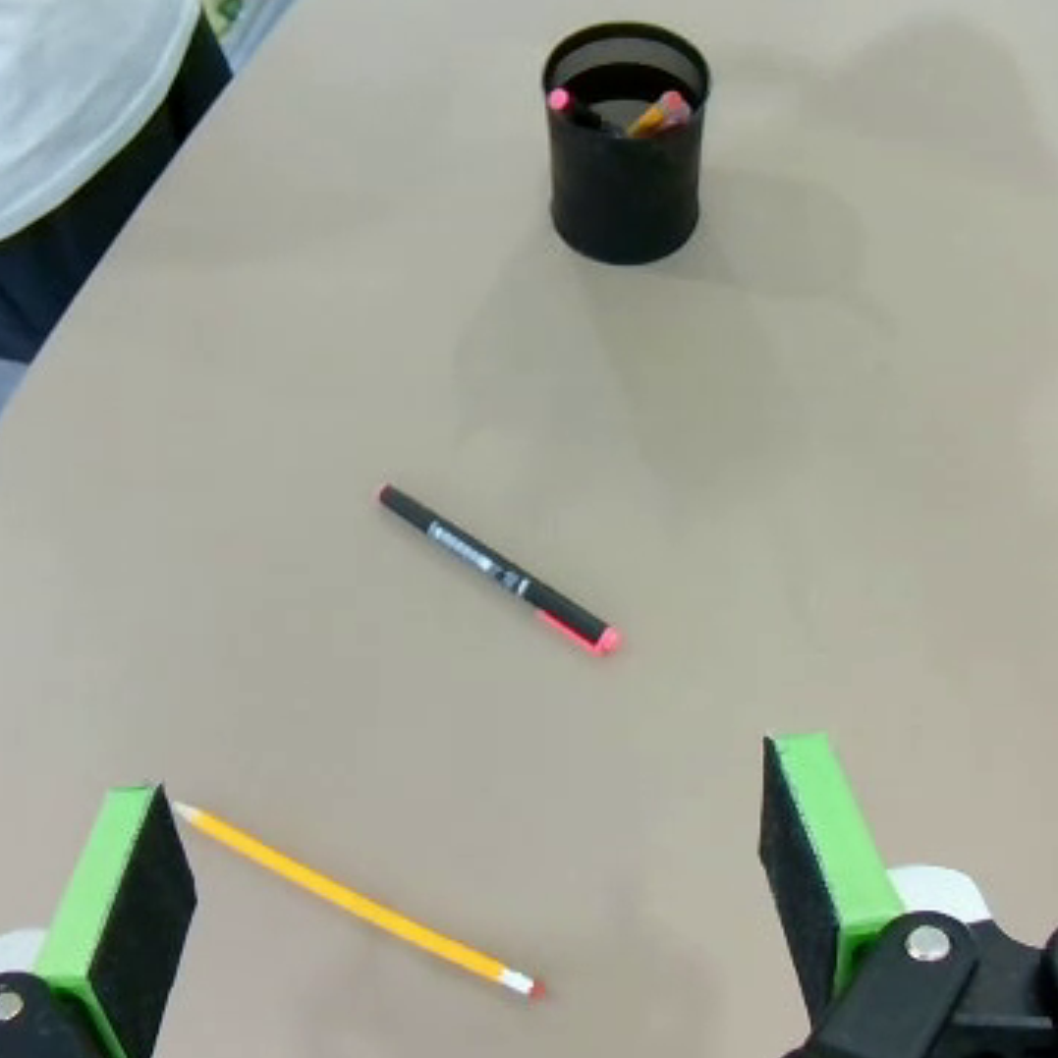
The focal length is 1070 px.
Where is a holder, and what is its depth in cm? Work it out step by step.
Location: (629, 148)
Edge pixels: (549, 142), (699, 142)
Size in the image = 699 − 549 = 150 px
Actual size ≈ 7.4 cm
Distance = focal length × actual size / size in the image = 1070 × 7.4 / 150 = 52.8 cm
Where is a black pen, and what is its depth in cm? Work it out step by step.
Location: (499, 567)
Edge pixels: (382, 493), (612, 647)
Size in the image = √((612 − 382)² + (647 − 493)²) = 277 px
Actual size ≈ 13.3 cm
Distance = focal length × actual size / size in the image = 1070 × 13.3 / 277 = 51.4 cm
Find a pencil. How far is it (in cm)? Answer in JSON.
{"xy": [355, 900], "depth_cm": 43.6}
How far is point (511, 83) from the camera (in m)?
0.629
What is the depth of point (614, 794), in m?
0.448
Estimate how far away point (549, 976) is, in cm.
41.8
